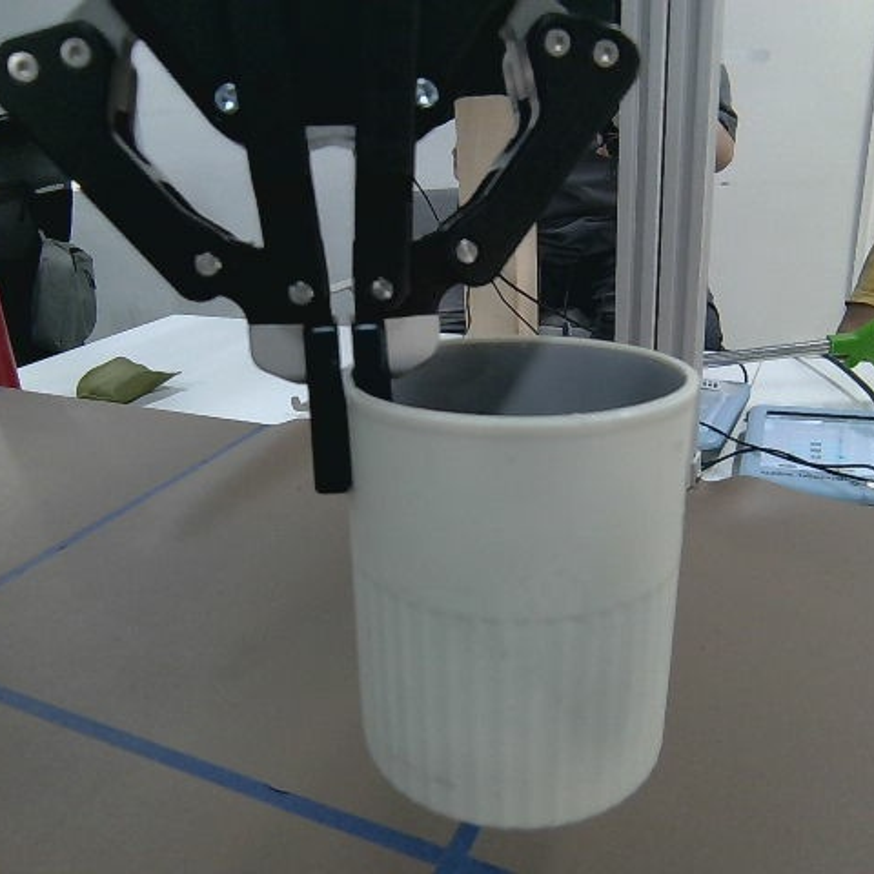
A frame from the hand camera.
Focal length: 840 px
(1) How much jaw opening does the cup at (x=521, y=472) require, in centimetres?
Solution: Somewhere near 7.2 centimetres.
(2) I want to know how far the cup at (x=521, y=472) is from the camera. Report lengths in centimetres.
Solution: About 15.9 centimetres from the camera.
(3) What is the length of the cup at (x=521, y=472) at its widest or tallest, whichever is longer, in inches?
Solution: Maybe 4.8 inches.
